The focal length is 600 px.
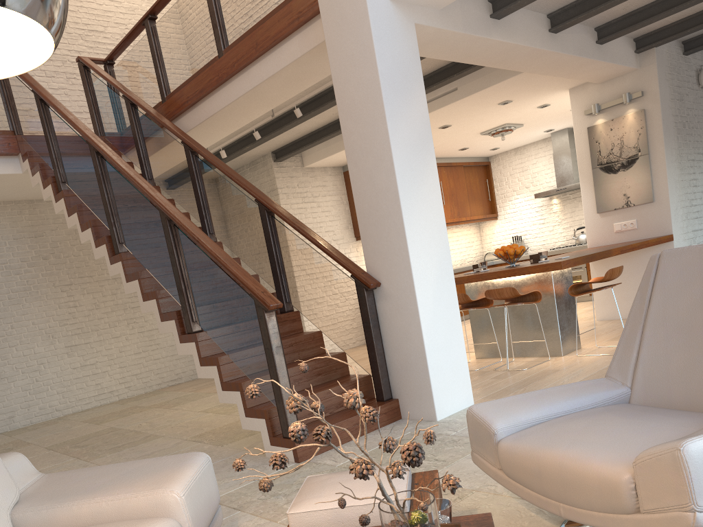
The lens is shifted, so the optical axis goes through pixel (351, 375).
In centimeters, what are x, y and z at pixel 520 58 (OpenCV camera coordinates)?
(152, -284, 538)

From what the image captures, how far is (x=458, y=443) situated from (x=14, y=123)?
592cm

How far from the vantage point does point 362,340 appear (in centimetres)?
457

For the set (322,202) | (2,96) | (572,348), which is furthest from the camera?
(322,202)

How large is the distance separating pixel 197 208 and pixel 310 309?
1836 millimetres

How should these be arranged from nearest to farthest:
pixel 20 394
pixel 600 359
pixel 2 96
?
pixel 600 359 < pixel 2 96 < pixel 20 394

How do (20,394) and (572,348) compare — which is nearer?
(572,348)

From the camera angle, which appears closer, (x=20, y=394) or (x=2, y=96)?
(x=2, y=96)

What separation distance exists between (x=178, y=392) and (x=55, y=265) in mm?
2345

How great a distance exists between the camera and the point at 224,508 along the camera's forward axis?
10.9 ft

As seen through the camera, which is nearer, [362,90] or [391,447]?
[391,447]

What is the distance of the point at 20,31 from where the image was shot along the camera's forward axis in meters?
0.88

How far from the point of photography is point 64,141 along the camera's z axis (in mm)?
5555

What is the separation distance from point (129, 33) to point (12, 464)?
5732mm

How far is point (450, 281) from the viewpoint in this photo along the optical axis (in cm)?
438

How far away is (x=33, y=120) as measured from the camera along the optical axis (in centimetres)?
600

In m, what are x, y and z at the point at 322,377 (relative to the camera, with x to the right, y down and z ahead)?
(-0.23, 0.02, 4.67)

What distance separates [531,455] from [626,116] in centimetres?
614

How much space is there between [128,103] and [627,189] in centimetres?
560

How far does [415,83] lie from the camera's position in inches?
163

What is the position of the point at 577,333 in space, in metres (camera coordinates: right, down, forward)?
(2.24, -0.41, 5.93)

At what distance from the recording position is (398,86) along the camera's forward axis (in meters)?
4.03

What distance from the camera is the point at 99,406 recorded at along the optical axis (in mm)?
8351
